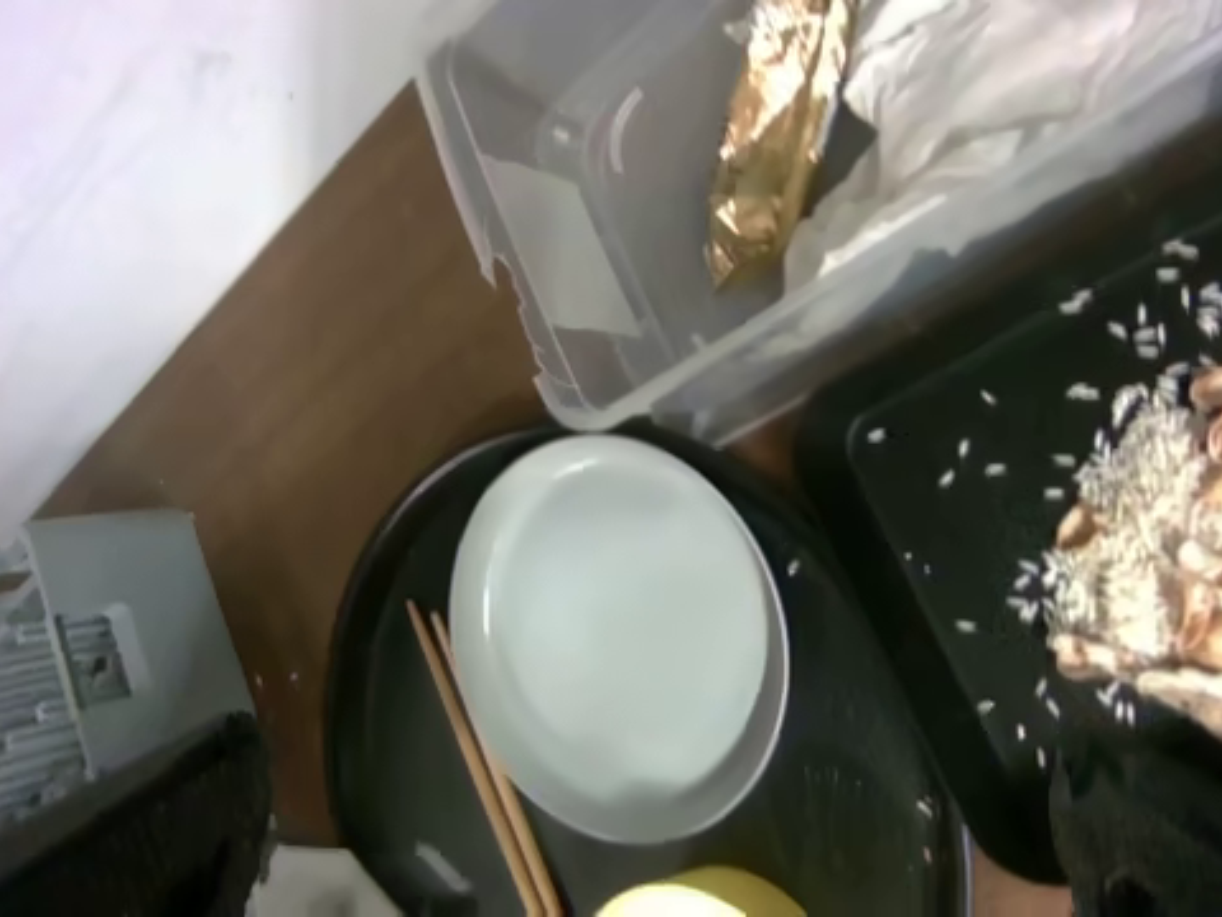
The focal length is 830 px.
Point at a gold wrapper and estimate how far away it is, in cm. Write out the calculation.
Pixel: (770, 115)
Endpoints: (724, 133), (821, 153)
Size in the image = sqrt((821 - 724)^2 + (153 - 133)^2) = 99 px
Physical size ≈ 4.0 cm
Depth = focal length * physical size / size in the image = 830 * 4.0 / 99 = 33.5 cm
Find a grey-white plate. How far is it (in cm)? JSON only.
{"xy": [614, 625], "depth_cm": 39.9}
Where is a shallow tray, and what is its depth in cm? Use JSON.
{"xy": [971, 459], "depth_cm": 31.7}
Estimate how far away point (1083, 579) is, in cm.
29.6
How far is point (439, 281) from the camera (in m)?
0.465
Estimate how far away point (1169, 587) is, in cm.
27.8
